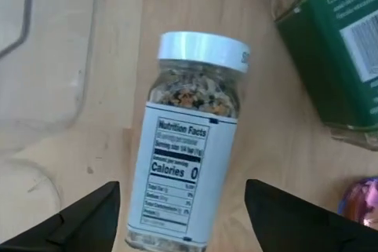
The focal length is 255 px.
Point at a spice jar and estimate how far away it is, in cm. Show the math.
Position in the image: (186, 149)
Edges: (141, 135), (230, 152)
Apparent size = sqrt((230 - 141)^2 + (152 - 135)^2) = 91 px
True size ≈ 4.0 cm
Distance = focal length * true size / apparent size = 255 * 4.0 / 91 = 11.2 cm
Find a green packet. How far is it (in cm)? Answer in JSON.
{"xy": [343, 62], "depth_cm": 10.0}
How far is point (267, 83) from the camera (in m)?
0.144
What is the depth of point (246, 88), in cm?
14.5
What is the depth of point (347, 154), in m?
0.145
